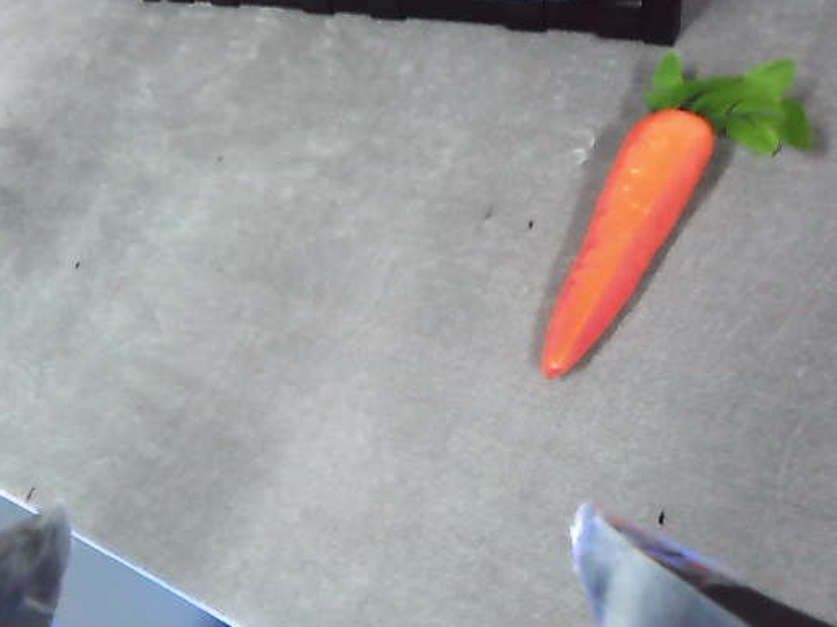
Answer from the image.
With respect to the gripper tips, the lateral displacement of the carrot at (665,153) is 15.4 cm right.
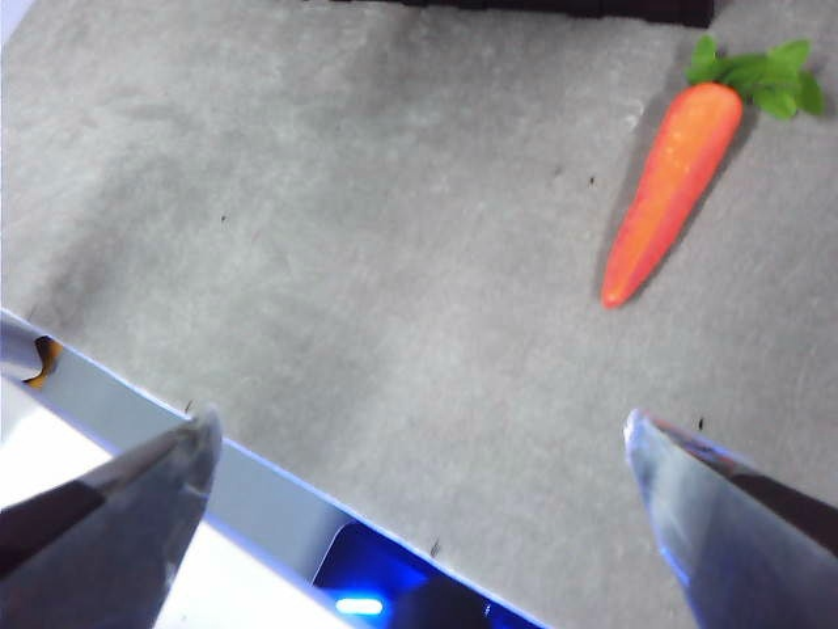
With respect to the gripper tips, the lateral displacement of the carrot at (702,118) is 15.2 cm right.
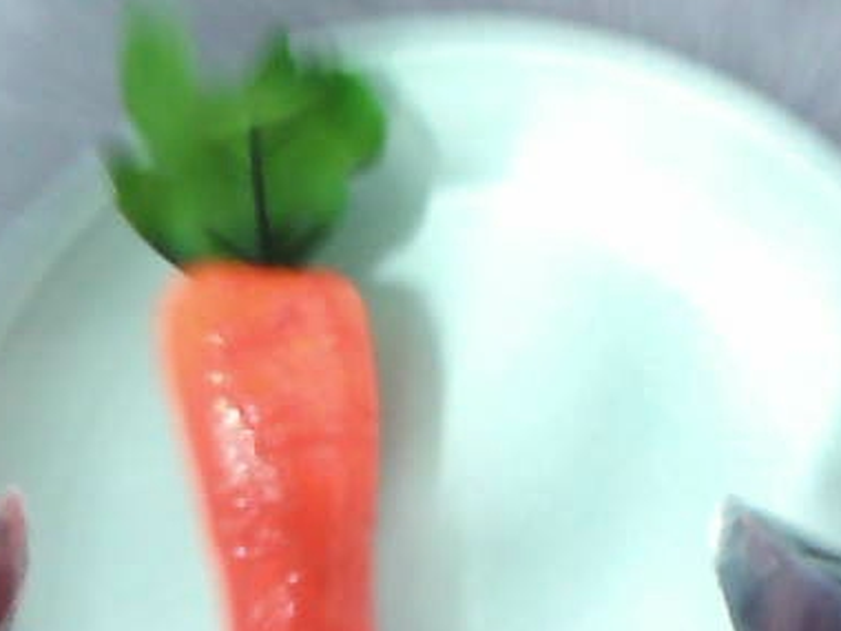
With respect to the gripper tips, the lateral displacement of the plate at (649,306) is 5.3 cm right.
